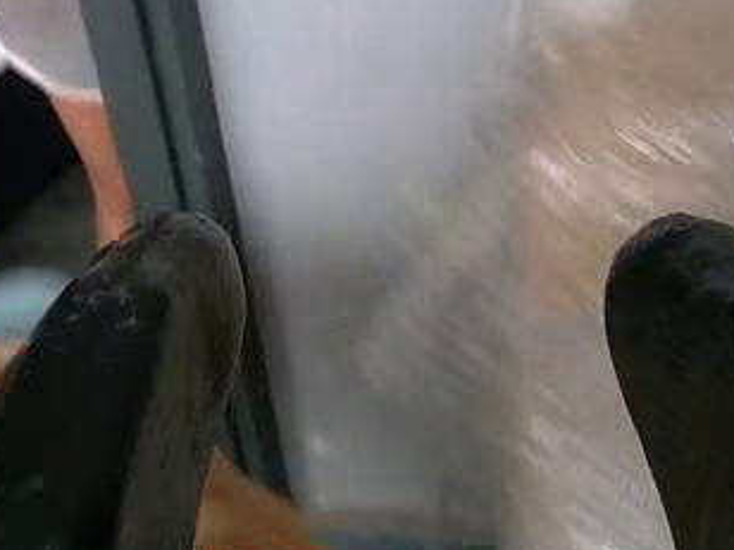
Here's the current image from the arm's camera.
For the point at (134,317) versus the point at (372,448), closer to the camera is the point at (134,317).
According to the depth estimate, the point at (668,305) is 4 inches from the camera.
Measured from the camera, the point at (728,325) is 3 inches away.
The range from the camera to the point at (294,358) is 35 inches.
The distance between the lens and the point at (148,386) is 3 inches.
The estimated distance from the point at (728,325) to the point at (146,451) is 2 inches.
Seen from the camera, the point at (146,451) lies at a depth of 3 inches.
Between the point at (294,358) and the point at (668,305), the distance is 32 inches.
